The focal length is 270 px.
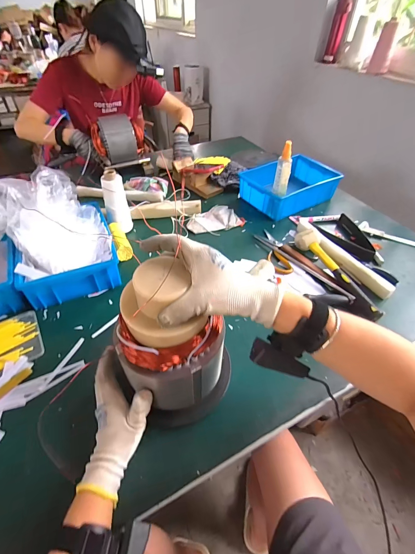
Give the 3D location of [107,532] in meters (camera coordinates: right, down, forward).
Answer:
(-0.114, 0.290, 0.307)

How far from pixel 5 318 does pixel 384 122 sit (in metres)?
1.702

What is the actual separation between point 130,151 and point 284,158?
0.594 meters

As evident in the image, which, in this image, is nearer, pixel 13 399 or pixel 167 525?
pixel 13 399

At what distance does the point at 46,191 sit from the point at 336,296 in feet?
2.152

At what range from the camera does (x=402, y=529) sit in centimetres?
92.5

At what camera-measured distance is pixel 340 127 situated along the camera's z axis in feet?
4.800

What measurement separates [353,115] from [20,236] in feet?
5.187

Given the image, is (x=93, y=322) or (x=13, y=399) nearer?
(x=13, y=399)

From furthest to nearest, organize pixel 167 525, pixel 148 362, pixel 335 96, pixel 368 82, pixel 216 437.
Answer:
pixel 335 96 → pixel 368 82 → pixel 167 525 → pixel 216 437 → pixel 148 362

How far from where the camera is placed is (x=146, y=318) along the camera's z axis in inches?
12.63

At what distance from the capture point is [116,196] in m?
0.733

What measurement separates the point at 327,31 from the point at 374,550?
2146 millimetres

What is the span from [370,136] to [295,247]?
1065 millimetres

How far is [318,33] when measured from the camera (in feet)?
4.537

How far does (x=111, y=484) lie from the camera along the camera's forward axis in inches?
13.54

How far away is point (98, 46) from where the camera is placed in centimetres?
94.7

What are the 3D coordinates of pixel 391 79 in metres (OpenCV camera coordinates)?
(0.793, -0.851, 1.167)

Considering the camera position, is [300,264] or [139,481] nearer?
[139,481]

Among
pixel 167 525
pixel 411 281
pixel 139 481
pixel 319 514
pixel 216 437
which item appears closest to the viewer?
pixel 139 481

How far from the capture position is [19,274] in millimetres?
541

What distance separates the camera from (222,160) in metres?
1.153

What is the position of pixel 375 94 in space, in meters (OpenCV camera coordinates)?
(0.783, -0.845, 1.256)
